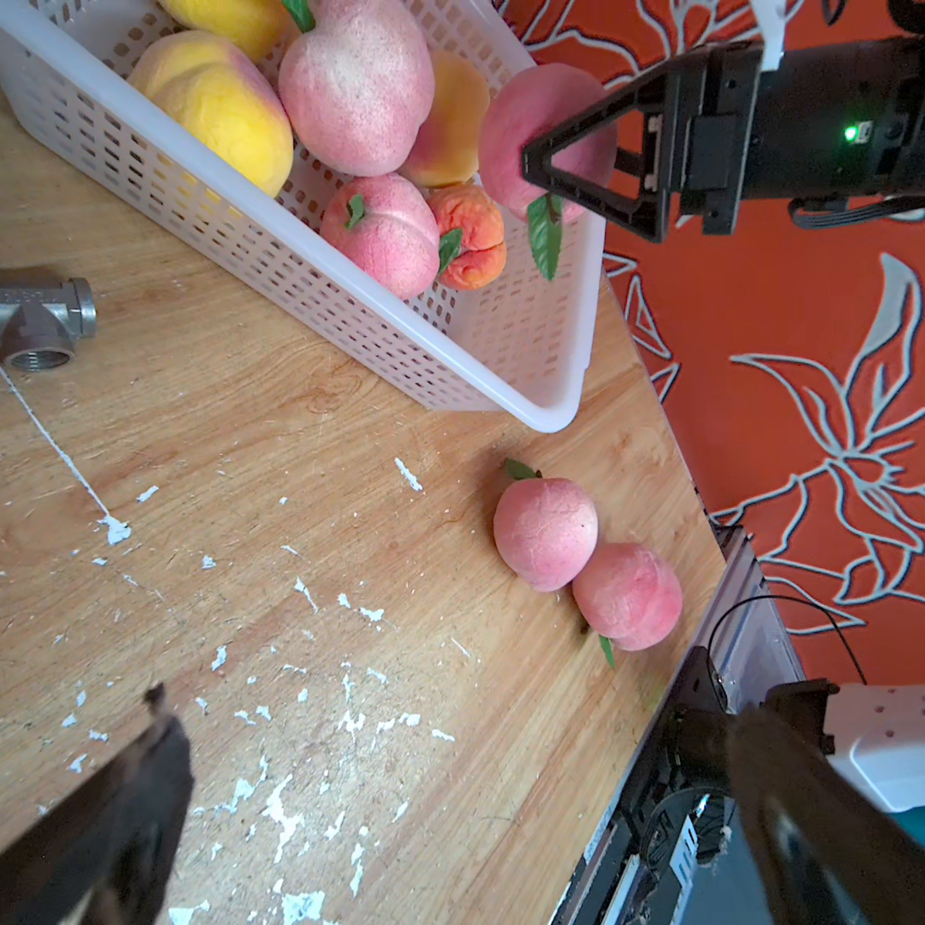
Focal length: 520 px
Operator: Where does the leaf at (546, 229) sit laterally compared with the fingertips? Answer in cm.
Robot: right by 5.9cm
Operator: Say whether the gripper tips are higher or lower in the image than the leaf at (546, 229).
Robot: lower
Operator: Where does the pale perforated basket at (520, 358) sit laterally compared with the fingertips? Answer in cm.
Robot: right by 5.4cm
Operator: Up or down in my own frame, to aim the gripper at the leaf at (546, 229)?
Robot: up
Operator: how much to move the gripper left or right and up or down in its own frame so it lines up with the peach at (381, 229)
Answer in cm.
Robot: left by 3.4cm, then up by 5.9cm
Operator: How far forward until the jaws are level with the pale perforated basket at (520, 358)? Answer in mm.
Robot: 284mm
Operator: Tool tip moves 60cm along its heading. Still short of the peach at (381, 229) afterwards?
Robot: no
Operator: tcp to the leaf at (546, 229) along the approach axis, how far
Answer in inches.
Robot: 10.1in
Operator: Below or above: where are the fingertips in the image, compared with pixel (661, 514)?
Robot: below
